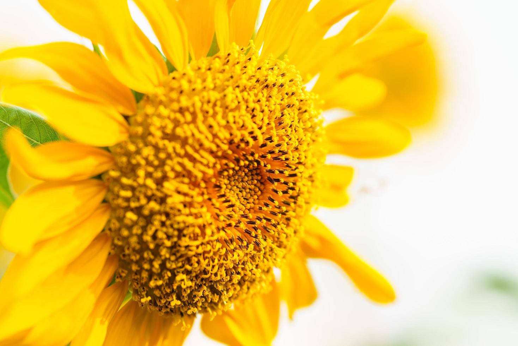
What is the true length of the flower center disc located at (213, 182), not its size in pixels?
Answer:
9.7 cm.
